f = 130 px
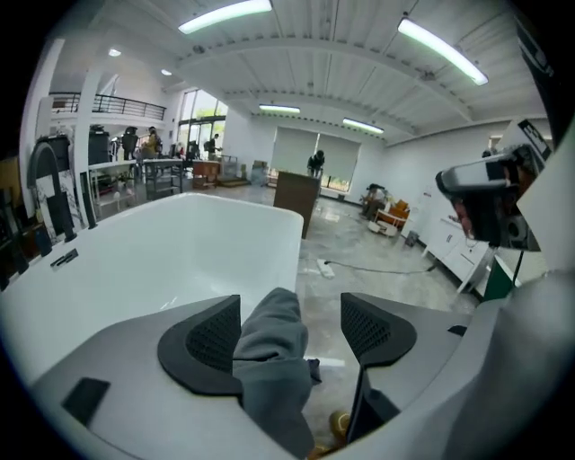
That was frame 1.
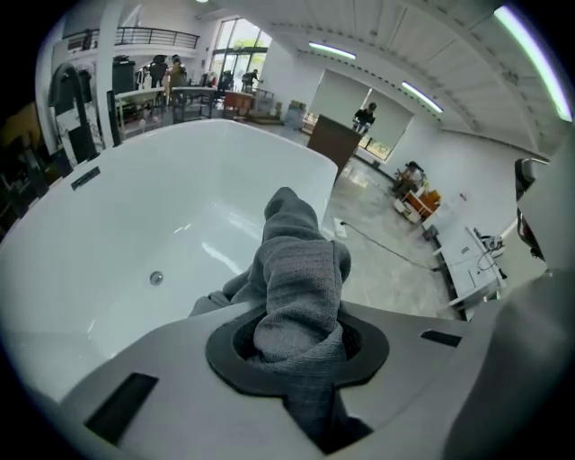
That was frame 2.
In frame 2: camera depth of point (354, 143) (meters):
1.1
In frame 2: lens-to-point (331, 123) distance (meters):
1.1
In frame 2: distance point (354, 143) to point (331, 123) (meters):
0.3
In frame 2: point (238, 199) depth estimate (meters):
0.8
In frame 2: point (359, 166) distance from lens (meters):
3.5
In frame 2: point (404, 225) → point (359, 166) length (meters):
2.3
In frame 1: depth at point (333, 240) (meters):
1.8
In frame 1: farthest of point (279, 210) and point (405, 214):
point (405, 214)
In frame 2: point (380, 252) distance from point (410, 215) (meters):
1.7
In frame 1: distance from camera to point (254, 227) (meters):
0.7
